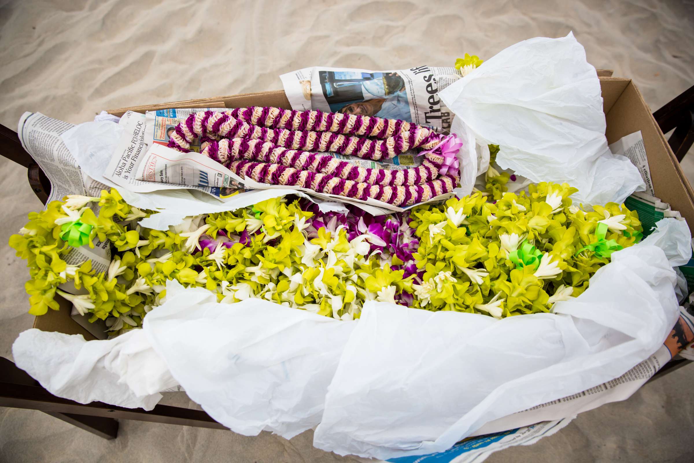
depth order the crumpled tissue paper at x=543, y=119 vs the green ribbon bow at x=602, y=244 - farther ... The crumpled tissue paper
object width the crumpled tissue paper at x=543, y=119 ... 13 in
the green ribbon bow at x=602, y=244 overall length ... 3 in
